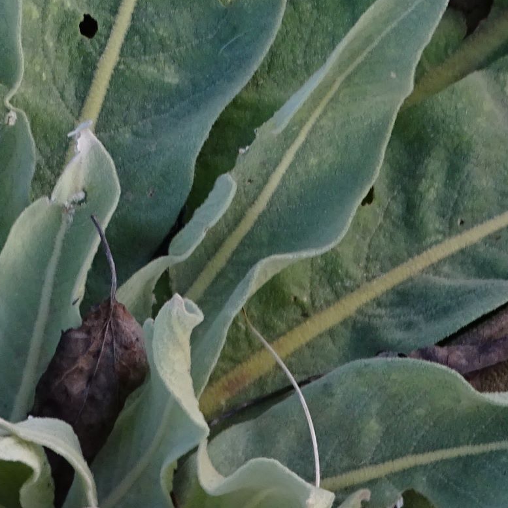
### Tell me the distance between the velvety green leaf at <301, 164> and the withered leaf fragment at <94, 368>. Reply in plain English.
Straight-line distance, the velvety green leaf at <301, 164> to the withered leaf fragment at <94, 368>: 88 mm.

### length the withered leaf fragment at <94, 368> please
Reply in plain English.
The real-world length of the withered leaf fragment at <94, 368> comes to approximately 72 mm.

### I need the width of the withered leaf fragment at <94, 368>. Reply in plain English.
The real-world width of the withered leaf fragment at <94, 368> is close to 25 mm.

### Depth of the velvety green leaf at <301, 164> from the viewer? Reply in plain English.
The velvety green leaf at <301, 164> is at a depth of 595 mm.

